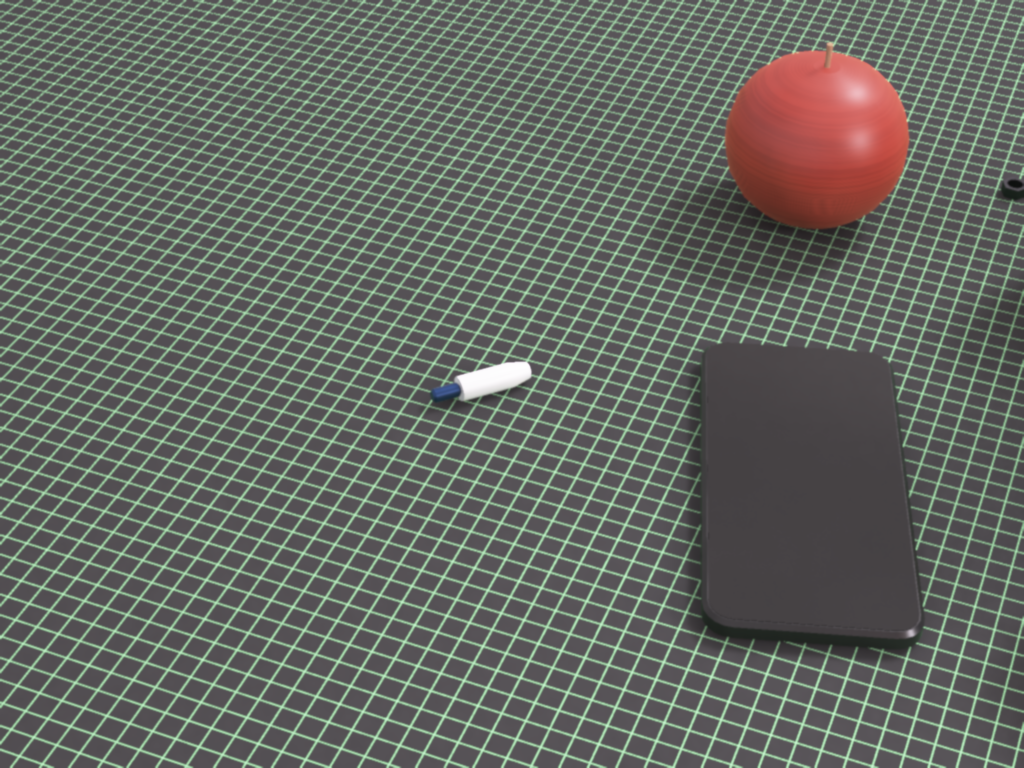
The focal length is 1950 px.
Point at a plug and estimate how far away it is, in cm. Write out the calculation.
Pixel: (483, 382)
Opposite edges: (430, 396), (529, 369)
Apparent span = √((529 - 430)² + (396 - 369)²) = 103 px
Real span ≈ 4.0 cm
Depth = focal length × real span / apparent span = 1950 × 4.0 / 103 = 75.7 cm
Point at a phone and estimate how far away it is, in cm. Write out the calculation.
Pixel: (805, 499)
Opposite edges: (700, 496), (908, 496)
Apparent span = 908 - 700 = 208 px
Real span ≈ 7.3 cm
Depth = focal length × real span / apparent span = 1950 × 7.3 / 208 = 68.4 cm
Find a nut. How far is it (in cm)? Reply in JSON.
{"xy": [1013, 188], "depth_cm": 83.9}
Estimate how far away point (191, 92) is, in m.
0.892
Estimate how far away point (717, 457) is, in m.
0.693
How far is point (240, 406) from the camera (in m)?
0.720
